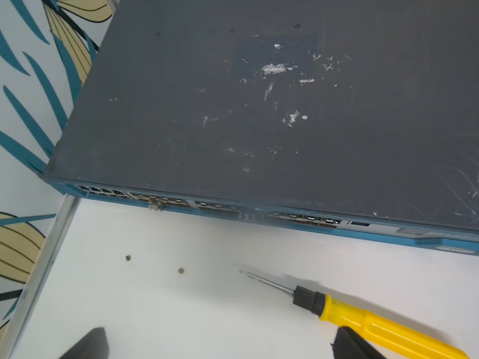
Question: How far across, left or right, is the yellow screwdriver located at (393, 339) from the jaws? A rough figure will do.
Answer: Right: 0.12 m

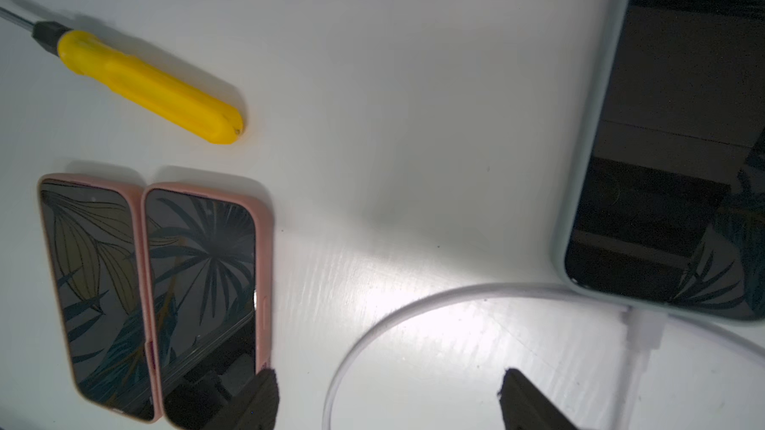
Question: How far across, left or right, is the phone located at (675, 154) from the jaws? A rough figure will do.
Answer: Right: 0.10 m

